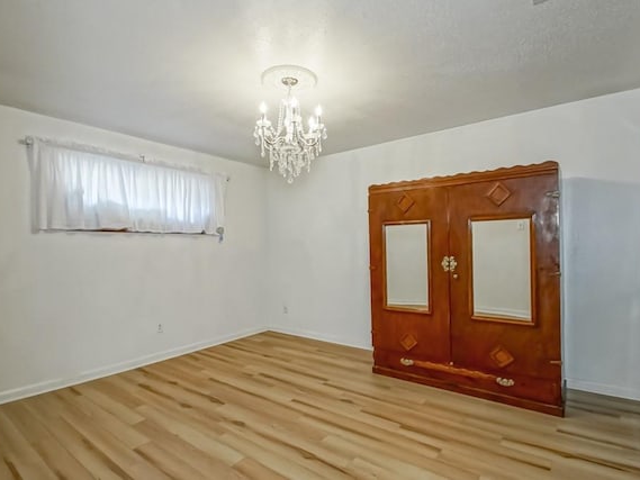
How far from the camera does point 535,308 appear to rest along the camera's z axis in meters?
2.44

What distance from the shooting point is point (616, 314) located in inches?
104

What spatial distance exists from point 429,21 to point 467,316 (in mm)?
2116

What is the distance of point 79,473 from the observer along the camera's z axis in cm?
190

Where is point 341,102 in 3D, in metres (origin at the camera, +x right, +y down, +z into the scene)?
(0.18, -1.15, 2.84)

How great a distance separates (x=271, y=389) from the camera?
2949 millimetres

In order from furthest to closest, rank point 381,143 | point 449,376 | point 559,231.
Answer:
point 381,143, point 449,376, point 559,231

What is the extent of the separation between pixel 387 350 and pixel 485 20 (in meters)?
2.62

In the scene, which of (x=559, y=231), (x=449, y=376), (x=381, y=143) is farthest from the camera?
(x=381, y=143)

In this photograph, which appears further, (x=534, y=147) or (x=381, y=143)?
(x=381, y=143)

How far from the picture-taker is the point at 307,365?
3515mm

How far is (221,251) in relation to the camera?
14.7 ft

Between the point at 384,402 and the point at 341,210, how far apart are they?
7.78ft

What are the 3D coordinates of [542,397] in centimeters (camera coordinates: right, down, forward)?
(161, 114, 241)

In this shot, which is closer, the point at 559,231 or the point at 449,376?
the point at 559,231

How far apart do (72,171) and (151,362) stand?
208 centimetres

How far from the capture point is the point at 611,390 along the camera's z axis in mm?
2662

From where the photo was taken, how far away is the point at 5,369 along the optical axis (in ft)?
9.23

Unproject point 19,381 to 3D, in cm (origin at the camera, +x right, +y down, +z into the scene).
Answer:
(-250, 118, 288)

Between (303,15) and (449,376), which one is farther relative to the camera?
(449,376)

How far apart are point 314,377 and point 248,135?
2.56 meters

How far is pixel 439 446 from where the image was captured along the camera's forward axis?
204 cm

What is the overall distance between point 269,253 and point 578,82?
4.02 metres
